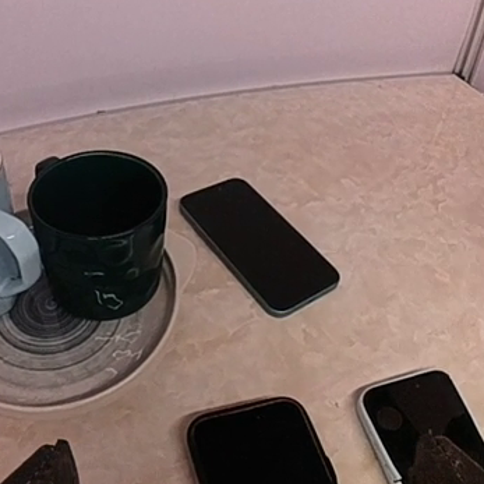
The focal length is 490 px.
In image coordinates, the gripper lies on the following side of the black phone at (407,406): left.
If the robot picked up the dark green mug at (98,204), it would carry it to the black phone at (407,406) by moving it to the right in the frame.
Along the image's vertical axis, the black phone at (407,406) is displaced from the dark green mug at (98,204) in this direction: down.
